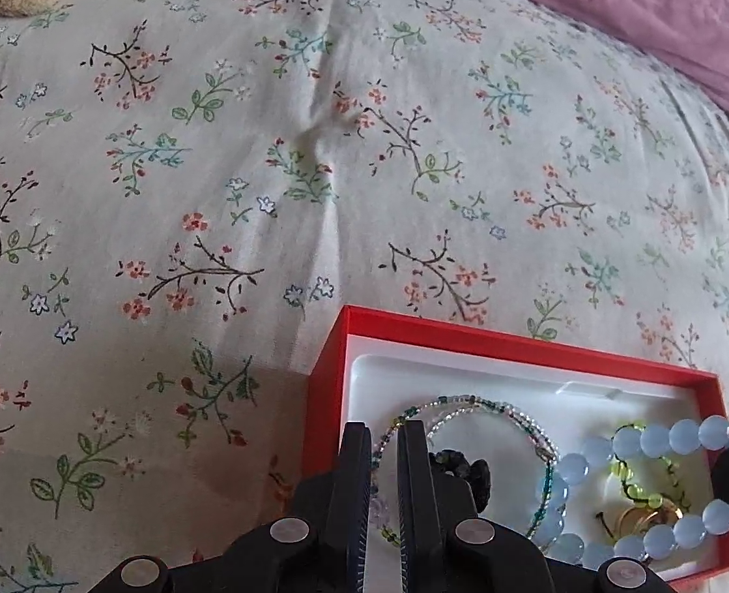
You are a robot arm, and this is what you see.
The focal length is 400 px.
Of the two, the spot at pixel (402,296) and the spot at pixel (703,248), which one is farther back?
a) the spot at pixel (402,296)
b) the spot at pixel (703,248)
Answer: b)
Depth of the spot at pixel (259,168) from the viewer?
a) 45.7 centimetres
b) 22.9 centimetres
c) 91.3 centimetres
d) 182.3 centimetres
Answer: b)
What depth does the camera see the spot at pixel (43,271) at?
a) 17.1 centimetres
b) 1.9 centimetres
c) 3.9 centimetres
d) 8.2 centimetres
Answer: a)
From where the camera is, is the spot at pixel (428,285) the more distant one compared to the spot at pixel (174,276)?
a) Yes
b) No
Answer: a)
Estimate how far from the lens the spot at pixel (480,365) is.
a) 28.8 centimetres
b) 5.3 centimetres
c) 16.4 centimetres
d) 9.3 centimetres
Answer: c)
